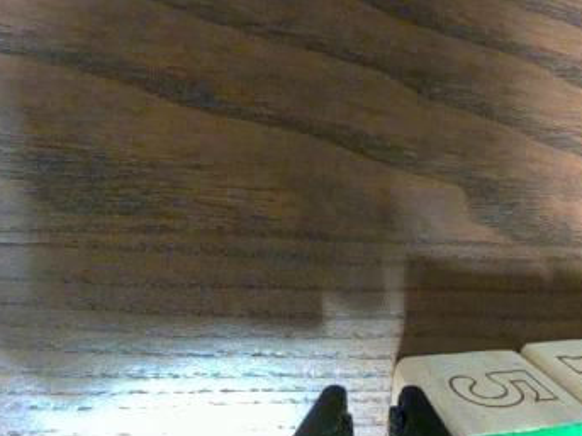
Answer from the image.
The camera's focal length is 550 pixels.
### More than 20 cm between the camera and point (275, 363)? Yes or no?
no

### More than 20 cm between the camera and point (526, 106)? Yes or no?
no

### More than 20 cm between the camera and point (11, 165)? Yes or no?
no

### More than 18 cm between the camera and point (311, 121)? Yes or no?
no

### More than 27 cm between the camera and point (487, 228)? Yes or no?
no

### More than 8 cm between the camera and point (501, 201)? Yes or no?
yes

